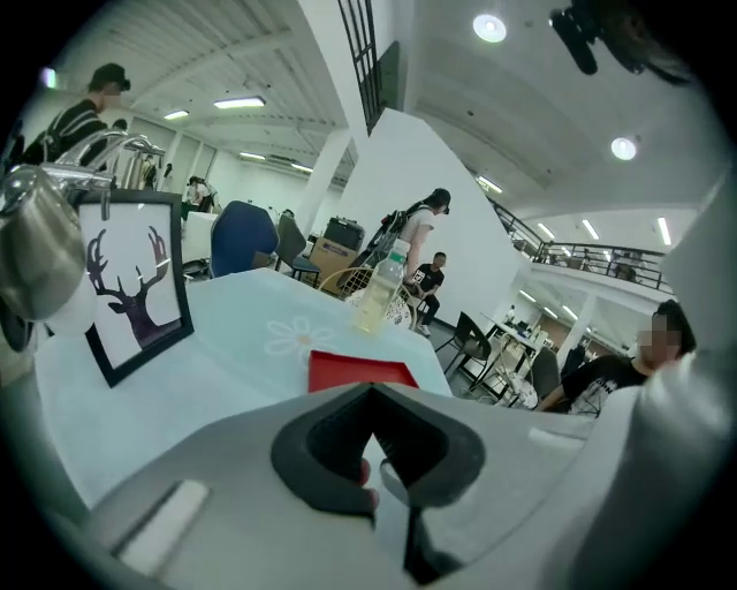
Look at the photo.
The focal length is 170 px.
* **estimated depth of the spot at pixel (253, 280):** 1.4 feet
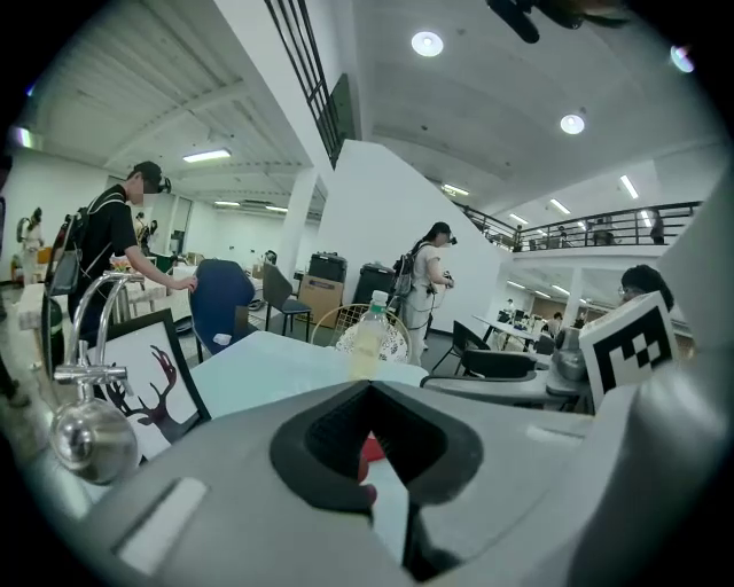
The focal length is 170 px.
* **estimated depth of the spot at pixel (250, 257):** 13.1 feet
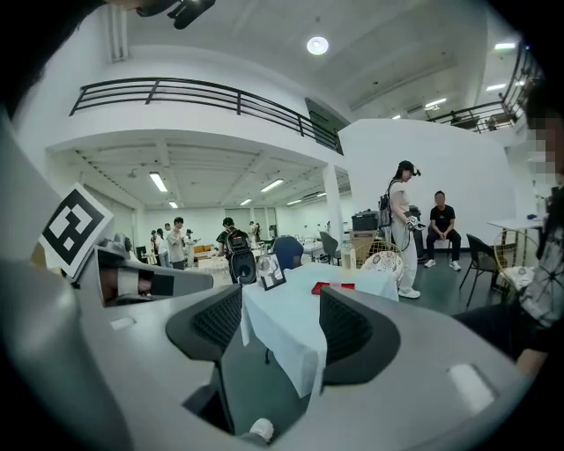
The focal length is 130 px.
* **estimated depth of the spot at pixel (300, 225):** 19.7 feet
